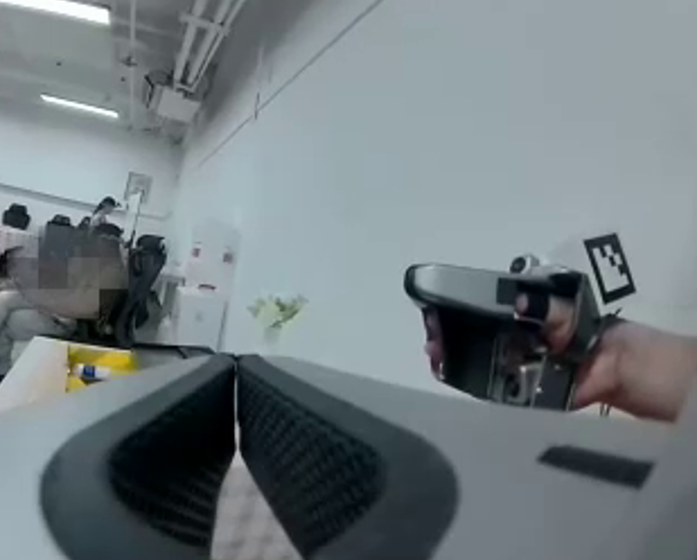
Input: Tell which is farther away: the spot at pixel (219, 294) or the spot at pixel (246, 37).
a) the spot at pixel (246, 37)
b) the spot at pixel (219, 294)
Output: a
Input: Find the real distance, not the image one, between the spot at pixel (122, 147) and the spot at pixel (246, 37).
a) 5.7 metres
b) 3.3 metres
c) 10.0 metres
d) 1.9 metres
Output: b
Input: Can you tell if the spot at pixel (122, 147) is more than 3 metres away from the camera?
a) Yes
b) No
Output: a
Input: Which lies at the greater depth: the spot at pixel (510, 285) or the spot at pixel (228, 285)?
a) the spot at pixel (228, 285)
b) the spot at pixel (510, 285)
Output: a
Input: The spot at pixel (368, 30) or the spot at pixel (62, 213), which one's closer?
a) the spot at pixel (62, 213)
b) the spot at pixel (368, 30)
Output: b
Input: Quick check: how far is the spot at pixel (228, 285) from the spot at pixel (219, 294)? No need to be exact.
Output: 0.1 metres.
